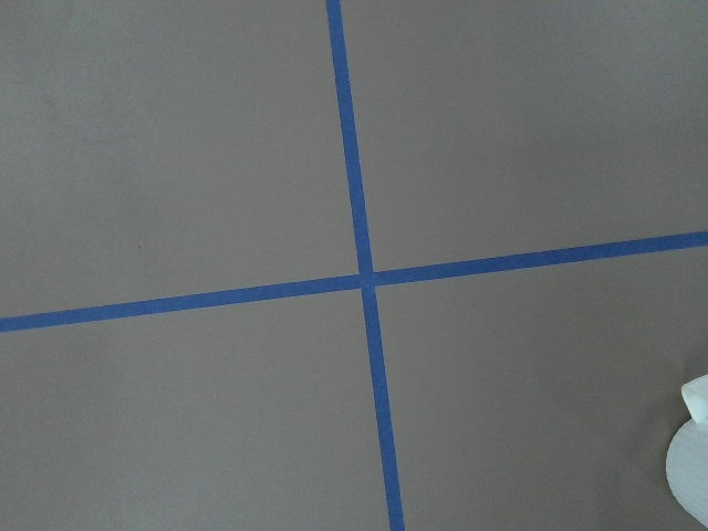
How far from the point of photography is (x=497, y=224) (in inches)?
13.83

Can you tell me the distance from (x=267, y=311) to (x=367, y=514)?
6.07 inches

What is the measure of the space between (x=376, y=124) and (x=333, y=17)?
0.08 metres

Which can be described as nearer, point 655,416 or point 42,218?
point 655,416

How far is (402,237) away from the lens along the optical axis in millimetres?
354

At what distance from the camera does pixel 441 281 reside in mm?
352

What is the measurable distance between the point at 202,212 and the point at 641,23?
32.9 cm

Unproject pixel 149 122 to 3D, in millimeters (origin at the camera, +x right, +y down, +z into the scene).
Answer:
(-145, -104, 365)

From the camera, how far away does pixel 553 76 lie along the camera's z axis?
352mm

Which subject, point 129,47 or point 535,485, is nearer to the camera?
point 535,485

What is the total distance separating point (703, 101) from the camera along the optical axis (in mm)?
347

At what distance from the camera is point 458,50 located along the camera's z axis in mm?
356

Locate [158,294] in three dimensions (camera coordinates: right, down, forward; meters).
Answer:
(-0.137, 0.018, 0.361)

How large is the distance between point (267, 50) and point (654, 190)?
11.14 inches

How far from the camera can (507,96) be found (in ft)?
1.16

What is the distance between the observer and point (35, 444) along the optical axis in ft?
1.19

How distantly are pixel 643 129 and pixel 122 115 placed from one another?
14.24 inches

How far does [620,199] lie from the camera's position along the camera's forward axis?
348mm

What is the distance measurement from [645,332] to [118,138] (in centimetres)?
38.7

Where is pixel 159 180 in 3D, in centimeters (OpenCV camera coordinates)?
(-13.7, -6.2, 36.3)
